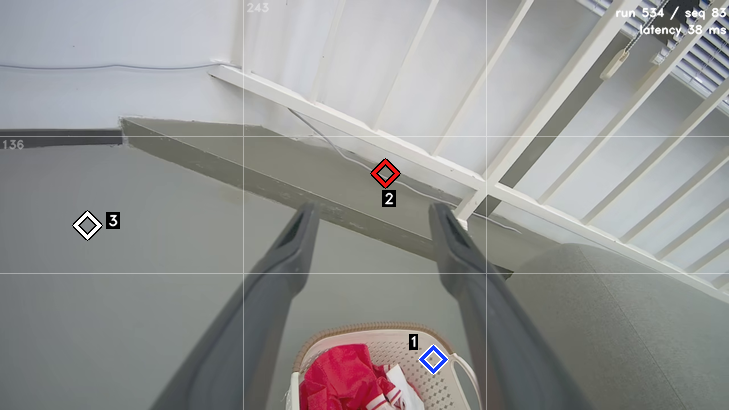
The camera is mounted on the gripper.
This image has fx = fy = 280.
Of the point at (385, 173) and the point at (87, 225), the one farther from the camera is the point at (385, 173).
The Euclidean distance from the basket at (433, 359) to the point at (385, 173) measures 646 mm.
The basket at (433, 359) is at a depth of 487 mm.
